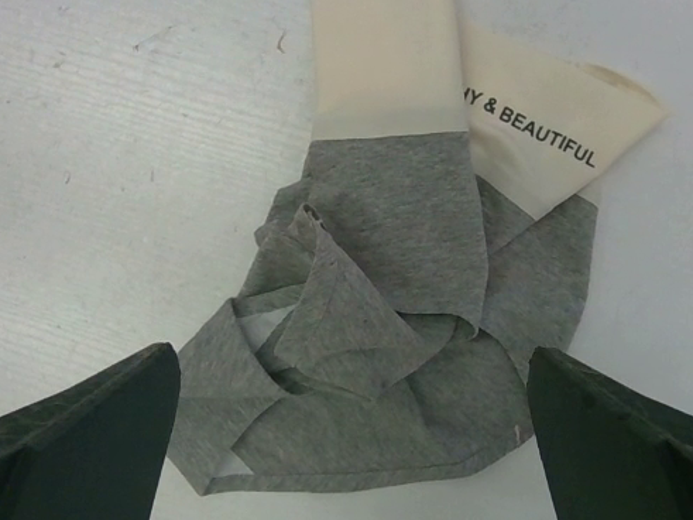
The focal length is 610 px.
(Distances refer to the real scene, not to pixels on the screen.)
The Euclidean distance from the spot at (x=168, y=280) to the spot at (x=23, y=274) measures 3 in.
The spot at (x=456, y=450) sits 12 in from the camera.
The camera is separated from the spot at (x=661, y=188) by 12 in.
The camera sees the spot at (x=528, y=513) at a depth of 12 in.
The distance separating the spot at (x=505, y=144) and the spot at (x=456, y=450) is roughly 6 in.
